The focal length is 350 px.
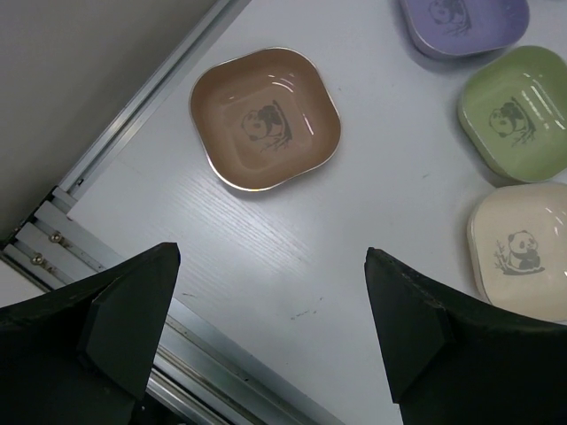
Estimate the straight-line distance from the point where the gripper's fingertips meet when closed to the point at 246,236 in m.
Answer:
0.23

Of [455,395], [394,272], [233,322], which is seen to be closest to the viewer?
[455,395]

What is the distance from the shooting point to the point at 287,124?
1.284ft

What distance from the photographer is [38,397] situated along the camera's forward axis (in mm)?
69

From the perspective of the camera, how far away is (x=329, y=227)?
380 millimetres

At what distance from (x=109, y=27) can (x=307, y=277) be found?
0.32 meters

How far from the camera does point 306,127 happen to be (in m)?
0.39

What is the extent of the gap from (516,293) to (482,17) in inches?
13.30

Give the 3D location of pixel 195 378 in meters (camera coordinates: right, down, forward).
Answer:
(-0.091, 0.169, 0.359)

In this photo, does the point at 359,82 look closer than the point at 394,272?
No

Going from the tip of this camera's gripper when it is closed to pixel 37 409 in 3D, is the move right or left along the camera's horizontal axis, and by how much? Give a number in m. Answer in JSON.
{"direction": "left", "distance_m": 0.045}

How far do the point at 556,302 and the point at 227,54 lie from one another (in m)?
0.47

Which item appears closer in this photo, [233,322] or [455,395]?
[455,395]

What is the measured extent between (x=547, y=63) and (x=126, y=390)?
512mm

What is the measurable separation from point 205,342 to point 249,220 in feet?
0.44

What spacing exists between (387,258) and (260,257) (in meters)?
0.26

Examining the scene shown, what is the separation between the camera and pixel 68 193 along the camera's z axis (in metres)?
0.39

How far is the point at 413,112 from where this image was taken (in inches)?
16.00

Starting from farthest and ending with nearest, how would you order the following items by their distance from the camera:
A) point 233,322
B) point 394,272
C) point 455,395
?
point 233,322 → point 394,272 → point 455,395

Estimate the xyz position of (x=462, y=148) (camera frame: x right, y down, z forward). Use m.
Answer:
(0.209, -0.079, 0.404)

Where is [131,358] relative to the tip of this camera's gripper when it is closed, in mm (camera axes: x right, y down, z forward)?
(-42, 28, -41)

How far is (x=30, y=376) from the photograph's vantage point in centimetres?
6.6

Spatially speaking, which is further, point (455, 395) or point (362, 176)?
point (362, 176)

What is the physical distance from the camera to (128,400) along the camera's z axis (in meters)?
0.11

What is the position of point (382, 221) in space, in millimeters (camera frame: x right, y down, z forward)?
(109, 7, 384)

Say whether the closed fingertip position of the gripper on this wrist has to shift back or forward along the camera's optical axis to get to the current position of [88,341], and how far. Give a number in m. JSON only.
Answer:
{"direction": "back", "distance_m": 0.066}

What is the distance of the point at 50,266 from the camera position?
0.37 metres
